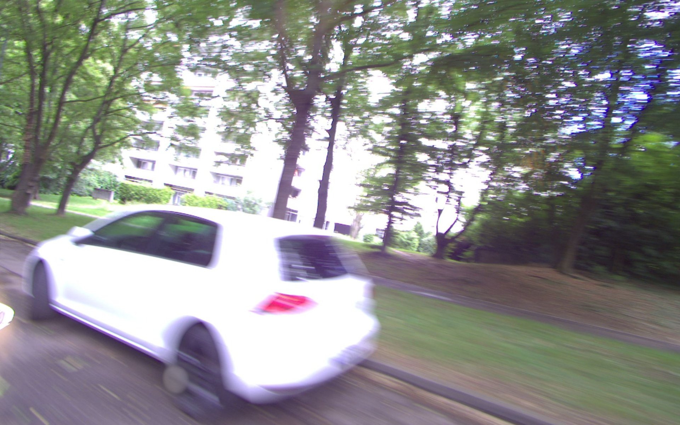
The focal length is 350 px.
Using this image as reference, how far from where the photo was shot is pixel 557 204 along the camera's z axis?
52.1 ft

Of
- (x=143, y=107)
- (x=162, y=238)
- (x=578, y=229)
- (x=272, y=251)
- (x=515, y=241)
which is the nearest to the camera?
(x=272, y=251)

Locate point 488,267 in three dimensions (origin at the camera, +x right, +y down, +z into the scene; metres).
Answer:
(6.07, 1.79, 14.41)

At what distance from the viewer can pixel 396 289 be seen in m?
9.37

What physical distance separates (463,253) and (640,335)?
13.2m

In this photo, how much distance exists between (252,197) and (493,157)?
30.0m

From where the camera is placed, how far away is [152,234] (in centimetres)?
318

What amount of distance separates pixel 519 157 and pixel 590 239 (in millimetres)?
7426

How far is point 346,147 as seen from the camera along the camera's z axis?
2052 cm

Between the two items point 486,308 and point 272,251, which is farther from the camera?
point 486,308

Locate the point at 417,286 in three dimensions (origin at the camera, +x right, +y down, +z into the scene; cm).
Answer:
(239, 195, 1098)

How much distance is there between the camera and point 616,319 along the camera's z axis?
9272 millimetres

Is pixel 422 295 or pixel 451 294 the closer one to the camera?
pixel 422 295

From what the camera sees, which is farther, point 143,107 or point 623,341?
point 143,107

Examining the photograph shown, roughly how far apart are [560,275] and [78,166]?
1957 centimetres

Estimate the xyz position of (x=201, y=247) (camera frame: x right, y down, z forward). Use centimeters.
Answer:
(-114, 20, 283)

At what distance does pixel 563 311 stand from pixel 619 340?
2.48 m

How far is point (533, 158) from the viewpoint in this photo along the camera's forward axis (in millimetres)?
9933

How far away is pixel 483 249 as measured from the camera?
55.7 feet

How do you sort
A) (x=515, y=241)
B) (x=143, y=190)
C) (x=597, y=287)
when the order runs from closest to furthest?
(x=597, y=287)
(x=515, y=241)
(x=143, y=190)

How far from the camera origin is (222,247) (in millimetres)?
2684

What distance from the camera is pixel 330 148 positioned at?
598 inches

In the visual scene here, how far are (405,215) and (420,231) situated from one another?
123 ft
